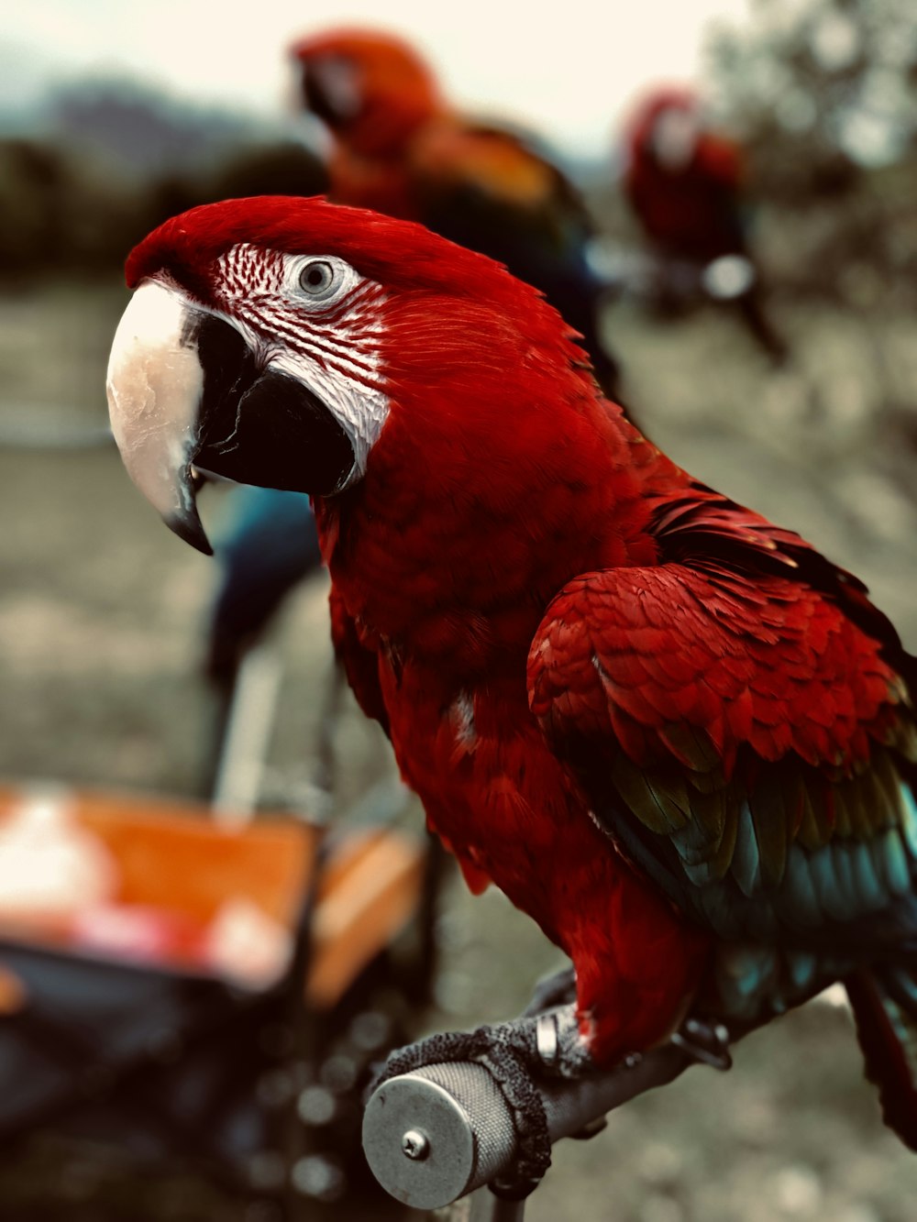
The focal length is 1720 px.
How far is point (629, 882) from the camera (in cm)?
55.6
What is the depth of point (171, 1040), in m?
1.231
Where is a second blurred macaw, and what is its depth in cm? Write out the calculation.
Location: (450, 172)
Edges: (303, 40), (619, 370)
Apparent size = √((619 − 303)² + (370 − 40)²) = 457 px
True size ≈ 32.0 cm
Distance from the camera = focal length × true size ÷ apparent size = 1720 × 32.0 ÷ 457 = 120.4 cm
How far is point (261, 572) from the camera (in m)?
1.251
